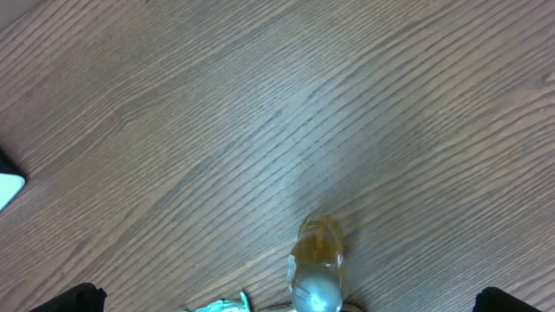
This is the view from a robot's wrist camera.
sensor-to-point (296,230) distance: 39 cm
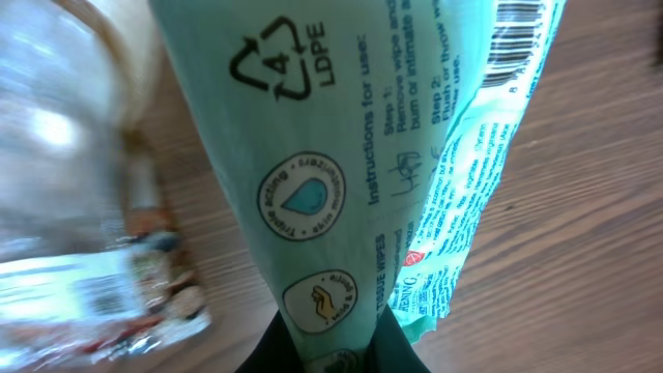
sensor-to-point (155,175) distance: 15 cm
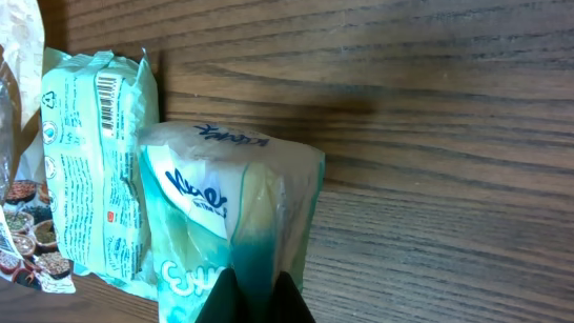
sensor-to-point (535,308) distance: 14 cm
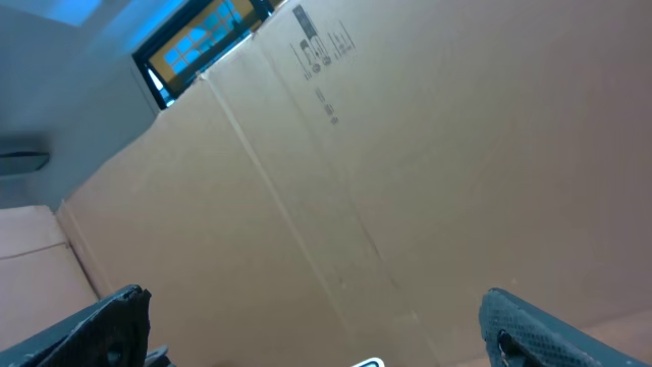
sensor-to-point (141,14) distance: 268 cm
